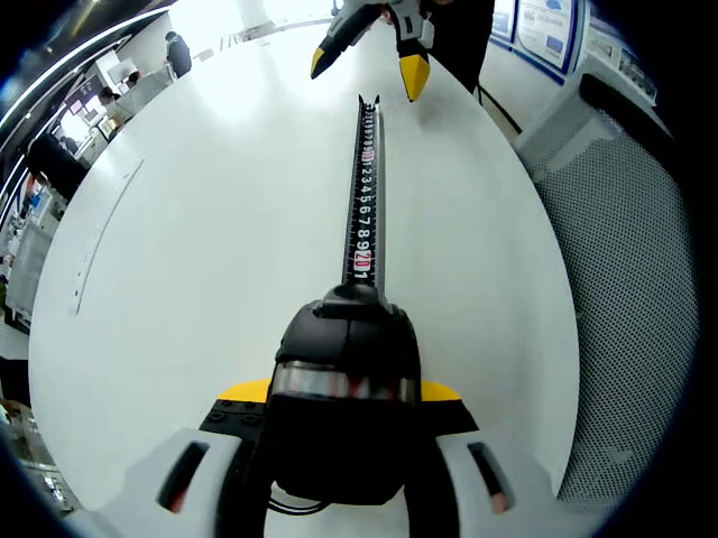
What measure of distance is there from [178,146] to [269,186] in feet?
0.804

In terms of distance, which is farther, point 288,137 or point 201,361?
point 288,137

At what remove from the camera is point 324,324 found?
0.074 meters

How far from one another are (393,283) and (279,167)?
0.153 meters

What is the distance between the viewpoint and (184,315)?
15.1cm

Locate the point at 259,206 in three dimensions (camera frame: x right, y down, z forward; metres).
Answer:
(-0.076, -0.057, 0.186)

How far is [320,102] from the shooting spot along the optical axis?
0.260 meters

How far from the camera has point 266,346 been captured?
0.459ft

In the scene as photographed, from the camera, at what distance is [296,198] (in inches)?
7.31

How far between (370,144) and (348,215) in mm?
88

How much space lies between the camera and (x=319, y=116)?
0.242 meters

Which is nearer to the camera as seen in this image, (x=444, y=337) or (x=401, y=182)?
(x=444, y=337)

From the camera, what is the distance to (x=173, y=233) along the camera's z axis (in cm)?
18.6

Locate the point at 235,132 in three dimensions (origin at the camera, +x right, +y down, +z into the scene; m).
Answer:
(-0.152, -0.187, 0.248)

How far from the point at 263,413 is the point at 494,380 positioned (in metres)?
0.135

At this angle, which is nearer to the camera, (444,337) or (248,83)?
(444,337)

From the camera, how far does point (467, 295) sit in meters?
0.145

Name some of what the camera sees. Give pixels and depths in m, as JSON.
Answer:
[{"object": "black-and-yellow tape measure case", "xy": [349, 371], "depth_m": 0.063}]
